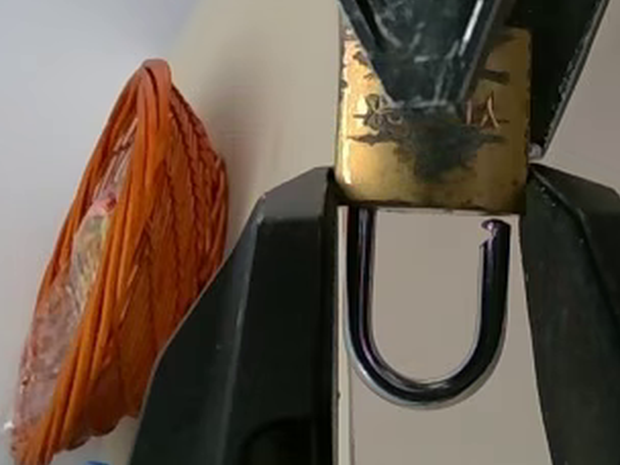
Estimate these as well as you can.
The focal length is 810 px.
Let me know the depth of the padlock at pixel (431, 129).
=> 0.092m
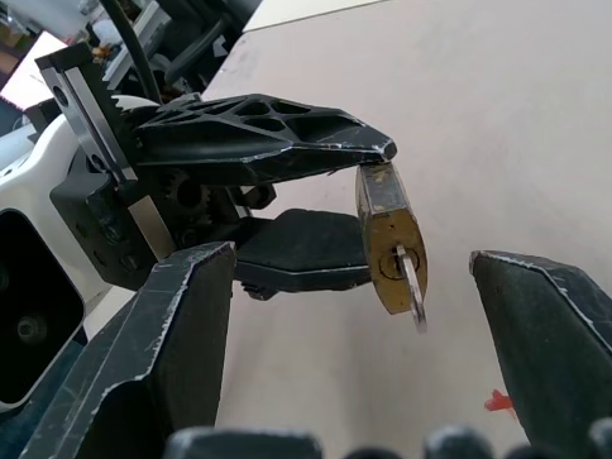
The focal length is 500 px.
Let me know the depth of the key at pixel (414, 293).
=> 0.090m
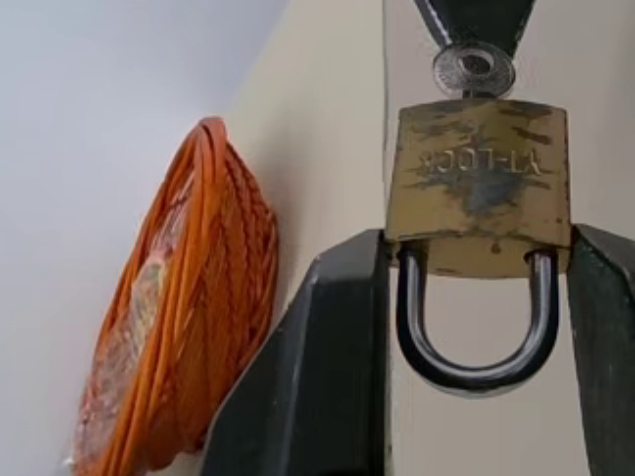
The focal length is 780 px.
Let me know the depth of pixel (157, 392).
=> 0.450m
